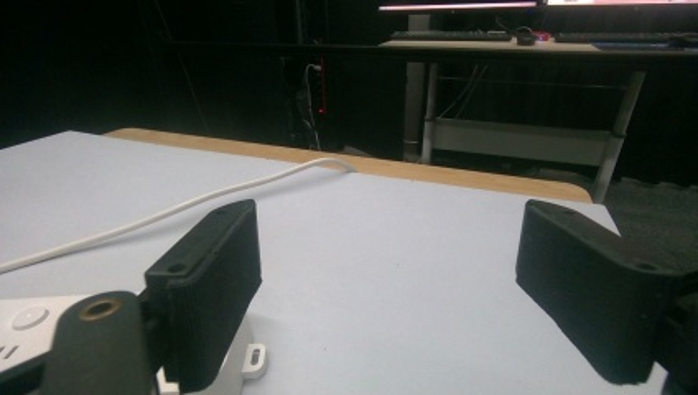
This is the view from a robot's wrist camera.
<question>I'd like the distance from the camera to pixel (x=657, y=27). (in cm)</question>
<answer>Approx. 160.5 cm.</answer>
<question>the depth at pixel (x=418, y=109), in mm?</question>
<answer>Approx. 1943 mm.</answer>
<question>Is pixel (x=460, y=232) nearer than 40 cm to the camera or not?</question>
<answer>Yep.</answer>
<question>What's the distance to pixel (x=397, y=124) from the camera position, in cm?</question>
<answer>Approx. 199.8 cm.</answer>
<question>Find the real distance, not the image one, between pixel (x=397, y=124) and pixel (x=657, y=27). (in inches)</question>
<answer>Approx. 48.8 in.</answer>
